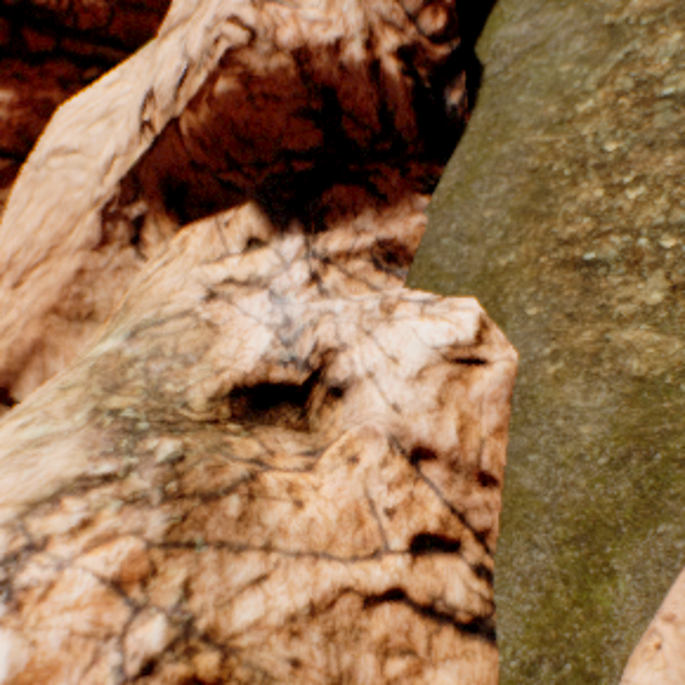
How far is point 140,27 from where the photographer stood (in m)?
22.7

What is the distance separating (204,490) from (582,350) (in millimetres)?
5782

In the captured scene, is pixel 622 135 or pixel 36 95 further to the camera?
pixel 36 95

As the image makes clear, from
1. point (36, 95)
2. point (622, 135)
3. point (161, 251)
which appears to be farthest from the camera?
point (36, 95)

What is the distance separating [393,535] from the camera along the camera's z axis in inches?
406

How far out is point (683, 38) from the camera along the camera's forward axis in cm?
1257

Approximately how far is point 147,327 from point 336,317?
3.12 meters

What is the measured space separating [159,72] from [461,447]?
33.8 ft

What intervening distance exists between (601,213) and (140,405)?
24.9ft

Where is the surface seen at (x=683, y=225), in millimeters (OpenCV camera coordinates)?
(4975, -1643, 11051)

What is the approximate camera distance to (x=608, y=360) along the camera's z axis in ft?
35.4

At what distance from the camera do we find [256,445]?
1102cm

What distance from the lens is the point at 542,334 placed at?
11.5 m

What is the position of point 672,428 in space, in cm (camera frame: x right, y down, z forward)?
(441, 118, 988)

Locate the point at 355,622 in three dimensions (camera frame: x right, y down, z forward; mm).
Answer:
(179, 3602, 9323)

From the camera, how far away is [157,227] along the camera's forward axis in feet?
52.0

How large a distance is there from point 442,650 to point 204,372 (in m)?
5.55

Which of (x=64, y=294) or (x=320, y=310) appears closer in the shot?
(x=320, y=310)

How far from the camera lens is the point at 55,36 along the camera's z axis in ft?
73.4

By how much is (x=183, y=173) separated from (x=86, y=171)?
3.99 m

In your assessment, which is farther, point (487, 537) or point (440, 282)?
point (440, 282)

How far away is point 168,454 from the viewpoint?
32.4 feet

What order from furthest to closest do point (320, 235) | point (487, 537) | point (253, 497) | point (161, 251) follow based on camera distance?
point (161, 251) > point (320, 235) > point (487, 537) > point (253, 497)
